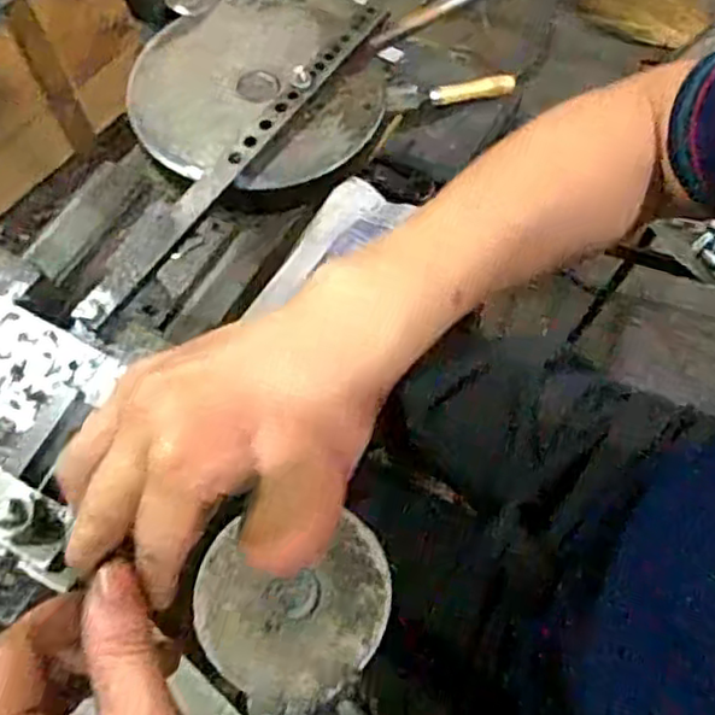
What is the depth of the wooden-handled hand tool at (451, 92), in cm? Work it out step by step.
Edges: (386, 100), (516, 87)
Actual size parallel to the image plane ≈ 12.5 cm
Apparent size = sqrt((516 - 386)^2 + (100 - 87)^2) = 131 px
Focal length ≈ 790 px
Distance = focal length * actual size / apparent size = 790 * 12.5 / 131 = 75.4 cm
